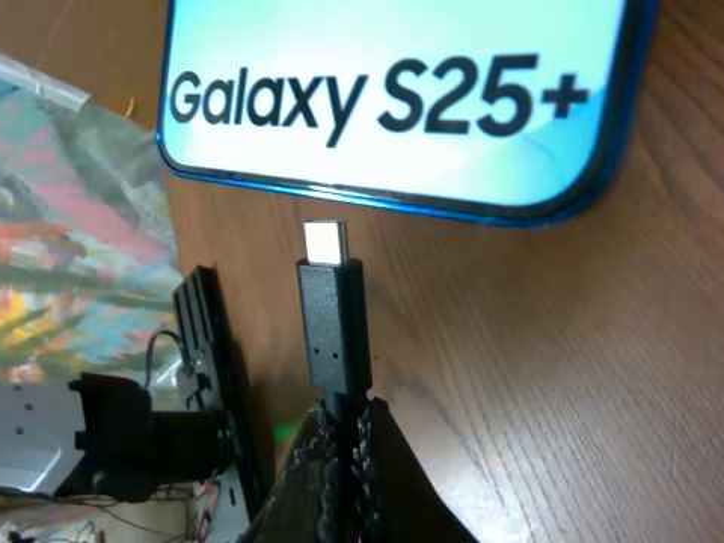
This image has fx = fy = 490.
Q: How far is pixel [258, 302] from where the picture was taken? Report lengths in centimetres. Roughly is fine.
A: 51
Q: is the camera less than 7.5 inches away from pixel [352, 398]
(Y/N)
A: Y
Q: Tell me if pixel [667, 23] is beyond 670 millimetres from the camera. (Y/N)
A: N
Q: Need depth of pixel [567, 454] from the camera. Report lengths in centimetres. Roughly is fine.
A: 29
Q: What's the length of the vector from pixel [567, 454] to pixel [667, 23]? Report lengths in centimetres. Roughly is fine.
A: 27
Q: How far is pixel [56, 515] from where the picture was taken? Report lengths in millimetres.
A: 324
